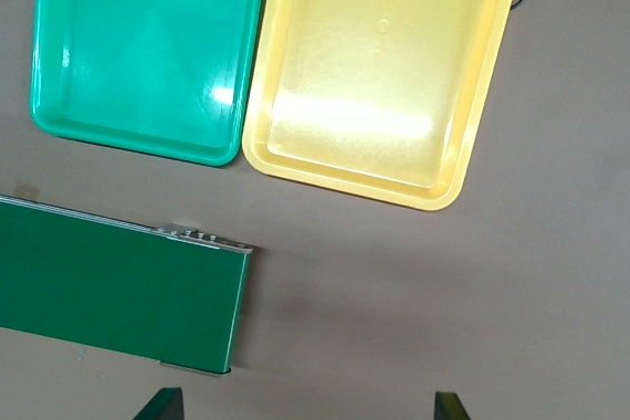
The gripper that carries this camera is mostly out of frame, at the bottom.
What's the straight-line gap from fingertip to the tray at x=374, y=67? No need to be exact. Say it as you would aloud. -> Forty-four centimetres.
